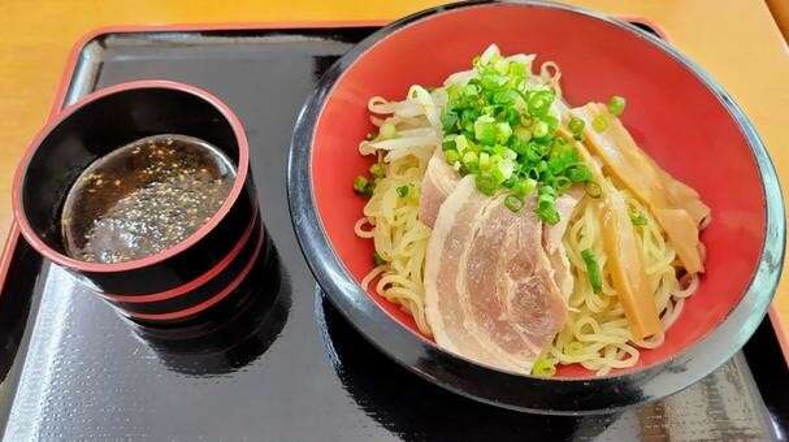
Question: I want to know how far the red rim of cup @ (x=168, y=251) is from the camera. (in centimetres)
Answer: It's about 36.2 centimeters away.

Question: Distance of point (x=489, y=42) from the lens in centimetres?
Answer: I'd estimate 45.6 centimeters.

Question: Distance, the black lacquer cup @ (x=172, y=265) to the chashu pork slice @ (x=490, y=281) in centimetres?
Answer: 11.7 centimeters or so.

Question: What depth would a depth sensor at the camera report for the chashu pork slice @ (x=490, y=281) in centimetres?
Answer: I'd estimate 38.9 centimeters.

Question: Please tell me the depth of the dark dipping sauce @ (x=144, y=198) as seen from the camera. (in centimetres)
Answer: Maybe 39.4 centimeters.

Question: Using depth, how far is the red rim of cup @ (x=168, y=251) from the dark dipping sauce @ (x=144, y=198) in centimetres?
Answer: About 4.1 centimeters apart.

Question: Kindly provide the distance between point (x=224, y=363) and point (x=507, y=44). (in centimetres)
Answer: My estimate is 18.6 centimeters.

